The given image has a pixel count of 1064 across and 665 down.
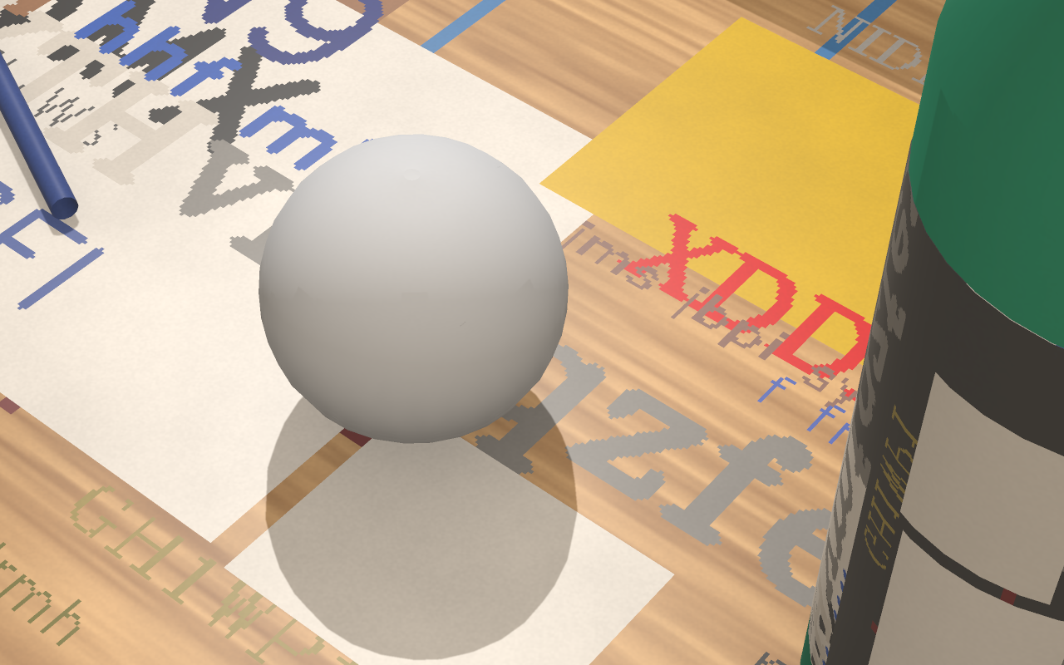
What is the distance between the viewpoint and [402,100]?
42.2 centimetres

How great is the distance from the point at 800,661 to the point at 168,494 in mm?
110

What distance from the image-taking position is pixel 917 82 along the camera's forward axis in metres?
0.431

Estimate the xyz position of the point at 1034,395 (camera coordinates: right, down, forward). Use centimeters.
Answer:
(5.7, 0.7, 23.4)

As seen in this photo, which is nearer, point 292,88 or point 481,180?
point 481,180

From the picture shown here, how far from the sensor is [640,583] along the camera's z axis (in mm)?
339

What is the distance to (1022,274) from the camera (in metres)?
0.225

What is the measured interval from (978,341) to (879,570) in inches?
2.00

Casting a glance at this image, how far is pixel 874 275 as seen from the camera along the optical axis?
391 millimetres

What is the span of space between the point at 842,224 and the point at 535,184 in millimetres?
60

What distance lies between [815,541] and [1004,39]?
0.467 feet

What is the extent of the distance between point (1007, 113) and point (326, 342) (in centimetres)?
13.8

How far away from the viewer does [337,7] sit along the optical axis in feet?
1.452

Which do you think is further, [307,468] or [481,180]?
[307,468]

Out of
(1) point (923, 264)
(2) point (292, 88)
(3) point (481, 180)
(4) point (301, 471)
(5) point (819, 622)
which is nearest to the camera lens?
(1) point (923, 264)

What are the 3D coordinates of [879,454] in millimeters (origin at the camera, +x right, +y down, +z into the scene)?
(45, 16, 267)

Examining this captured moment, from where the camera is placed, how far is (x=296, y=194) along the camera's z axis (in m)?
0.339

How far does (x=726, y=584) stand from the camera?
34.0cm

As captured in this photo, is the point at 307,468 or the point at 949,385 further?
the point at 307,468

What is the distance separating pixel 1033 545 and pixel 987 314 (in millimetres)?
34

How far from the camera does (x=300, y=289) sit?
32.8 cm

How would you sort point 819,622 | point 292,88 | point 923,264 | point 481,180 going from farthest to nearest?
1. point 292,88
2. point 481,180
3. point 819,622
4. point 923,264

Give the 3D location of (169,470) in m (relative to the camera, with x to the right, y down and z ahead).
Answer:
(-0.062, 0.024, 0.353)
